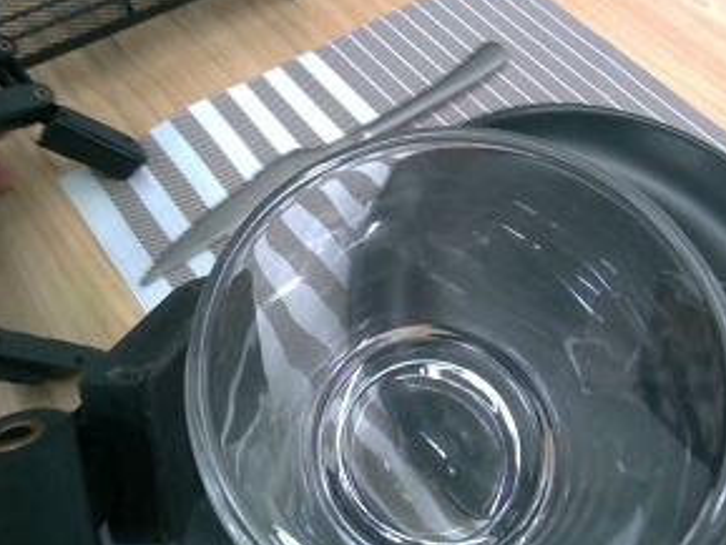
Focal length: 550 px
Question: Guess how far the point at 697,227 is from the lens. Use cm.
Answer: 24.9cm.

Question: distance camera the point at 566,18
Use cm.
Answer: 33.1cm.

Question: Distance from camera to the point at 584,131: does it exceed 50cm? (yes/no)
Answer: No.

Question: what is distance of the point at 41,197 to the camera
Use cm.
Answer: 26.7cm.

